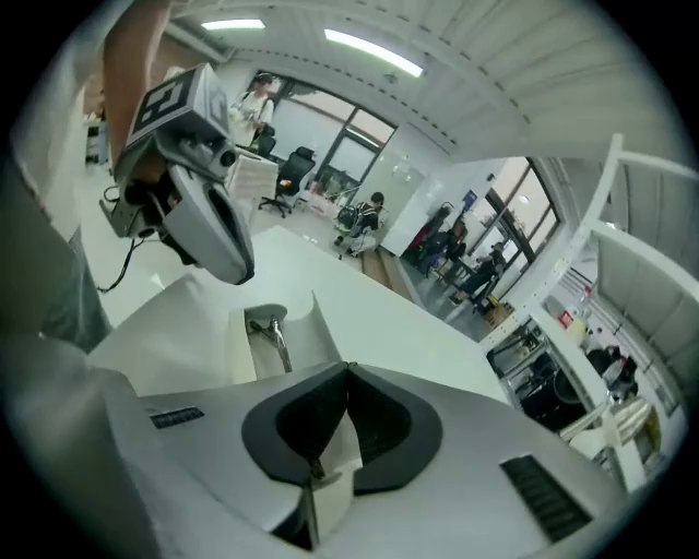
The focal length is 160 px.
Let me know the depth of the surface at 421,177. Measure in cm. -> 256.7cm
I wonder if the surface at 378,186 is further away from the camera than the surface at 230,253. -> Yep
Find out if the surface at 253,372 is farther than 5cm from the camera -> Yep
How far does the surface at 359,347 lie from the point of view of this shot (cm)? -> 22.0cm
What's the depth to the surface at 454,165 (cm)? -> 260.4cm
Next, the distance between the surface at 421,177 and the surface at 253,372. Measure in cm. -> 340.5cm
